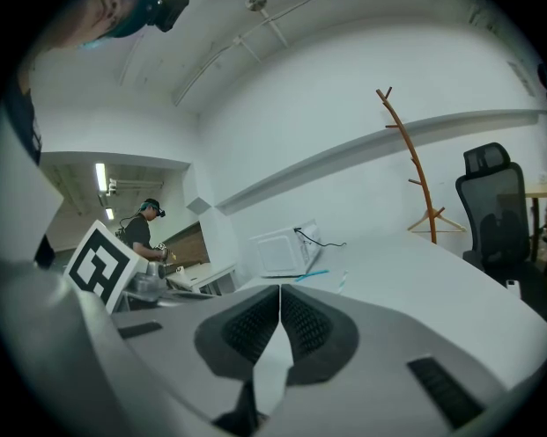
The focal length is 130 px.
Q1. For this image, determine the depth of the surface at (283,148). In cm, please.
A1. 105.6 cm.

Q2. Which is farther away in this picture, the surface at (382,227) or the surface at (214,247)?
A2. The surface at (214,247).

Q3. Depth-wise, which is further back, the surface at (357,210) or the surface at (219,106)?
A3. The surface at (219,106).

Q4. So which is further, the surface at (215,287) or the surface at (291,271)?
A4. The surface at (215,287).

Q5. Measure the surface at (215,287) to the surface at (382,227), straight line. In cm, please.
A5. 216.7 cm.

